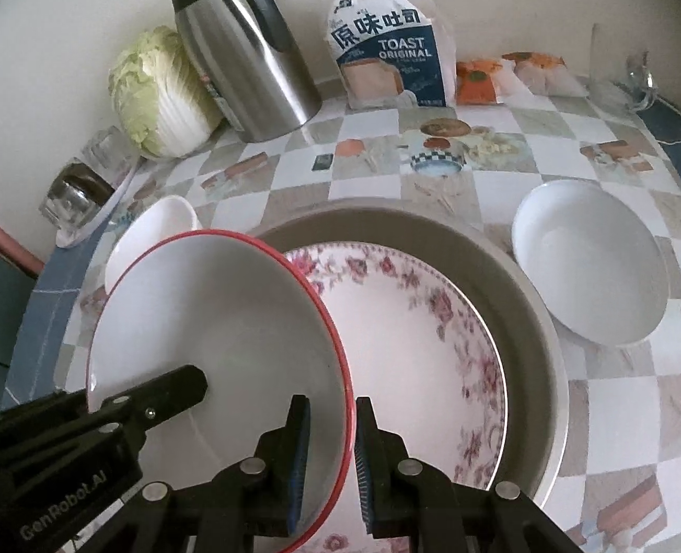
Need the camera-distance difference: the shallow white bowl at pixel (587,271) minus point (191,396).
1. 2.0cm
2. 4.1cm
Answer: 2
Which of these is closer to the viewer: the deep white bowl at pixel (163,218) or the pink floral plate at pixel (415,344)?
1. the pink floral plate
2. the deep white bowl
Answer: 1
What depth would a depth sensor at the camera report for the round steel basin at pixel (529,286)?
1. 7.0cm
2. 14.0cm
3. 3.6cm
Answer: 2
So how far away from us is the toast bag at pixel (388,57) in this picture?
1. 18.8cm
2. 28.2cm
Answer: 2
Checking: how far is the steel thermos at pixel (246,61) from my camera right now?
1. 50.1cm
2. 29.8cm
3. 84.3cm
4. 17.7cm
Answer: 2
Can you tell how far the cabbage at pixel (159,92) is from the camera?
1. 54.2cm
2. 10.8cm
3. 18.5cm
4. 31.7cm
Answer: 4
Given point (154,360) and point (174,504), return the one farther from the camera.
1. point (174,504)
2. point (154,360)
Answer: 2
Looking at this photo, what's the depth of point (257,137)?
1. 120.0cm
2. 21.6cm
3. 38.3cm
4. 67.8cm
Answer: 3
